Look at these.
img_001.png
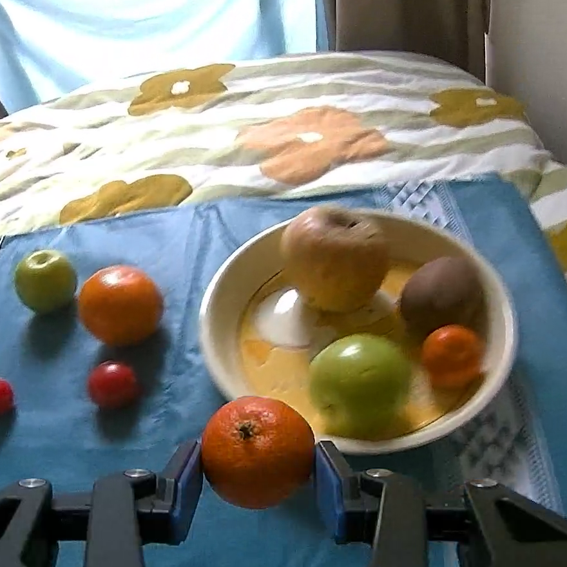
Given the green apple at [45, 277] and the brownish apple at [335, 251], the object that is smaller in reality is the green apple.
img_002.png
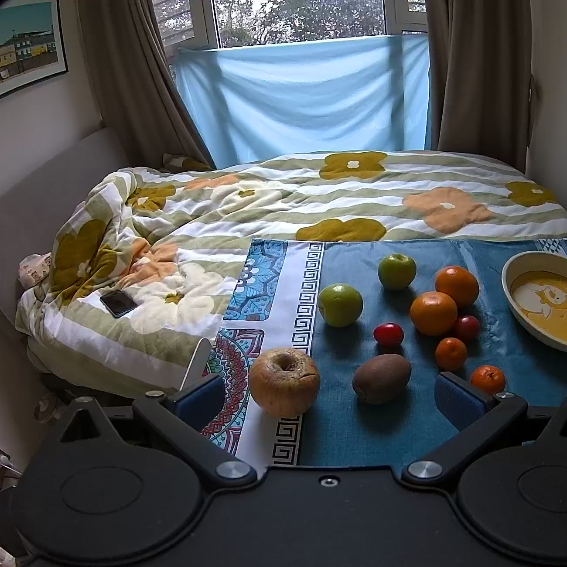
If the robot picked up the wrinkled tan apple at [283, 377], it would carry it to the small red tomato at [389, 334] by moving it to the right in the frame.
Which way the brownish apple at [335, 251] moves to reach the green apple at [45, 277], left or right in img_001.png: left.
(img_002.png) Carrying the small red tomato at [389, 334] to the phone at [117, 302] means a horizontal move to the left in the frame.
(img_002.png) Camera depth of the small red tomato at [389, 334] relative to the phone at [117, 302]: closer.
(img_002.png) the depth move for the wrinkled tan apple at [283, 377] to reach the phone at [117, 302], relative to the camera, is farther
